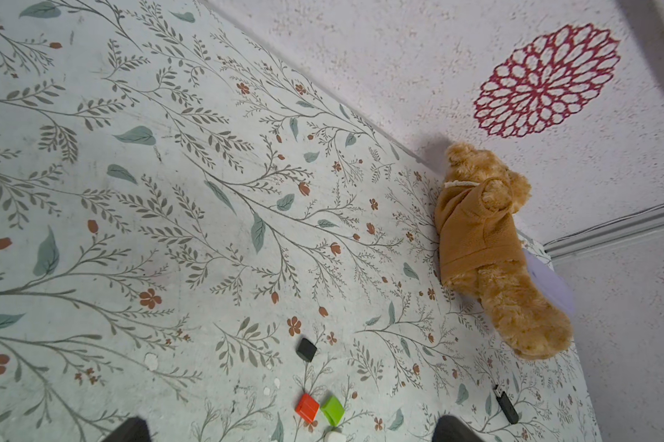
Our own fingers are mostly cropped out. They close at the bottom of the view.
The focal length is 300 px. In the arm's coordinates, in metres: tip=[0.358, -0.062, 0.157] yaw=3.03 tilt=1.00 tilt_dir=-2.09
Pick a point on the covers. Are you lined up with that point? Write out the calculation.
Covers: at (306, 349)
Spot straight below the gripper: (183, 415)
Error right in the image ≈ 0.103 m
Error up in the image ≈ 0.051 m
Image right, in the arm's axes = (cos(yaw), sin(yaw)) = (cos(3.03), sin(3.03)) = (-0.994, 0.111)
Image up, in the arm's axes = (-sin(yaw), cos(yaw)) = (-0.111, -0.994)
Move = error right × image right + error up × image up = 0.103 × (-0.994, 0.111) + 0.051 × (-0.111, -0.994) = (-0.108, -0.039) m
Target = tip + move = (0.358, -0.062) + (-0.108, -0.039) = (0.250, -0.101) m
Distance to move = √((-0.108)² + (-0.039)²) = 0.115 m
Lined up (within 0.02 m)? 0.115 ≥ 0.02, so no
